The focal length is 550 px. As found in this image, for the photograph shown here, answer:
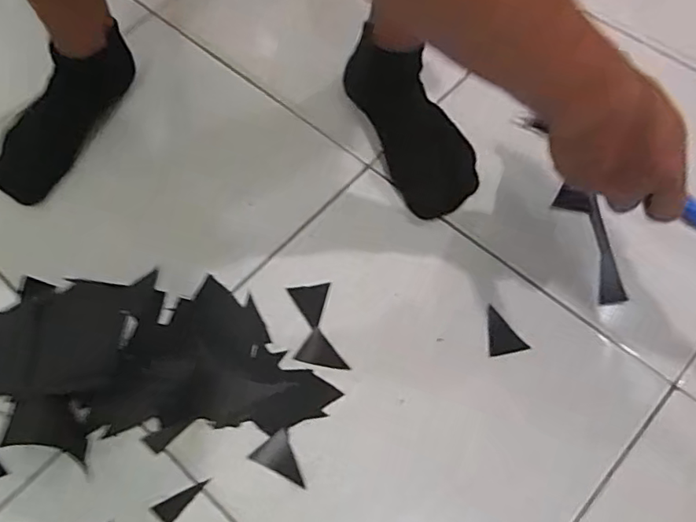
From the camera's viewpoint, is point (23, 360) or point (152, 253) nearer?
point (23, 360)

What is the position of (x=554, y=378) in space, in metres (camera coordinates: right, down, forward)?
(0.206, 0.122, 0.588)

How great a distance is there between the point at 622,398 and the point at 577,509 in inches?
4.86

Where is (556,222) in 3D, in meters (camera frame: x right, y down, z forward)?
(0.232, -0.040, 0.678)

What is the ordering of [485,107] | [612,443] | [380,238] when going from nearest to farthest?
1. [612,443]
2. [380,238]
3. [485,107]

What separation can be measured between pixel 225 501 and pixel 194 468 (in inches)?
1.70

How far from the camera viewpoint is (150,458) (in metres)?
0.501

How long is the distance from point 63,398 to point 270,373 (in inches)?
8.38

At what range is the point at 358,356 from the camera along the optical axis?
56.9 centimetres

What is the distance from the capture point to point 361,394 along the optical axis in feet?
1.810

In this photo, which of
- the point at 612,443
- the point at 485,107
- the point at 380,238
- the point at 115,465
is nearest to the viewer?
the point at 115,465

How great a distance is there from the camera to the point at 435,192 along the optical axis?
66.5 cm

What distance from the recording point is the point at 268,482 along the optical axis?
49.7cm

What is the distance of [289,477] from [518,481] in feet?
0.722

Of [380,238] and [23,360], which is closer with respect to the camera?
[23,360]

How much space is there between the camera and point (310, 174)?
26.79 inches

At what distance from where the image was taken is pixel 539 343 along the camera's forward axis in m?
0.596

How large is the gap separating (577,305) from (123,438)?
1.626 feet

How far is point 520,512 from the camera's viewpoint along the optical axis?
0.523m

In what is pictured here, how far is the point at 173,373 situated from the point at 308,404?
0.144 m

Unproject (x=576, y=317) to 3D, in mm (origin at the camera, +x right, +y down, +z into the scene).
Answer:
(235, 63, 618)

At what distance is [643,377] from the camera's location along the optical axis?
596 millimetres
